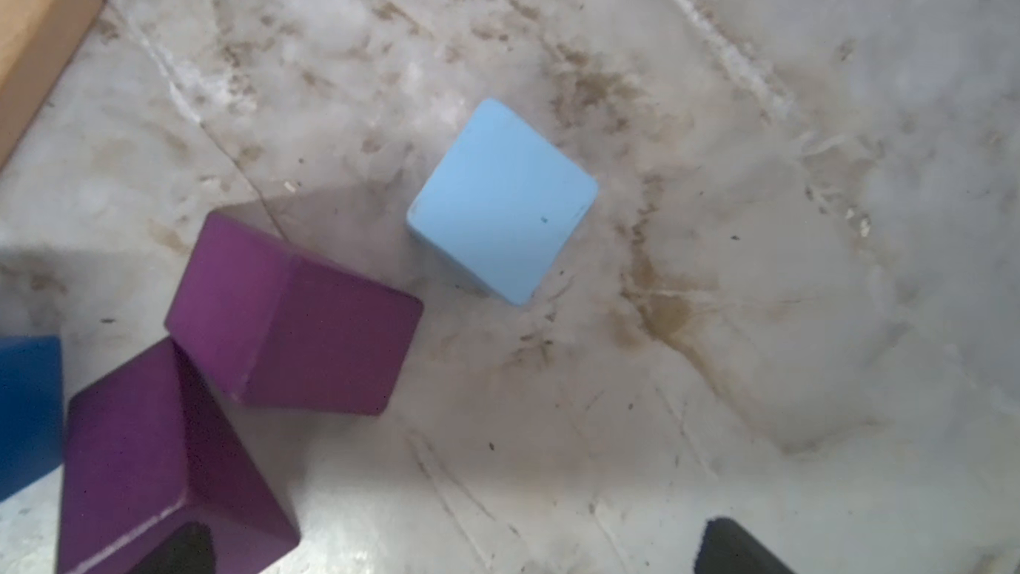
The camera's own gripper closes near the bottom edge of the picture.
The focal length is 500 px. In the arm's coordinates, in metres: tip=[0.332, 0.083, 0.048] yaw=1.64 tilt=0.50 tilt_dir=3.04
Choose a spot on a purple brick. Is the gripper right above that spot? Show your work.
Purple brick: at (160, 468)
Going straight down, the gripper lands at: (449, 477)
Offset right in the picture ≈ -0.061 m
Offset up in the picture ≈ 0.011 m
Picture right, in the arm's axes = (cos(yaw), sin(yaw)) = (cos(1.64), sin(1.64)) = (-0.069, 0.998)
Picture up, in the arm's axes = (-sin(yaw), cos(yaw)) = (-0.998, -0.069)
Move = offset right × picture right + offset up × picture up = -0.061 × (-0.069, 0.998) + 0.011 × (-0.998, -0.069) = (-0.007, -0.062) m
Target = tip + move = (0.332, 0.083) + (-0.007, -0.062) = (0.325, 0.021) m
Distance to move = √((-0.007)² + (-0.062)²) = 0.062 m
Lined up (within 0.02 m)? 0.062 ≥ 0.02, so no
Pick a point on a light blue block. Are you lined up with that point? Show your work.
Light blue block: at (505, 197)
Going straight down, the gripper lands at: (449, 477)
Offset right in the picture ≈ 0.008 m
Offset up in the picture ≈ 0.064 m
Picture right, in the arm's axes = (cos(yaw), sin(yaw)) = (cos(1.64), sin(1.64)) = (-0.069, 0.998)
Picture up, in the arm's axes = (-sin(yaw), cos(yaw)) = (-0.998, -0.069)
Move = offset right × picture right + offset up × picture up = 0.008 × (-0.069, 0.998) + 0.064 × (-0.998, -0.069) = (-0.064, 0.004) m
Target = tip + move = (0.332, 0.083) + (-0.064, 0.004) = (0.268, 0.087) m
Distance to move = √((-0.064)² + 0.004²) = 0.064 m
Lined up (within 0.02 m)? 0.064 ≥ 0.02, so no
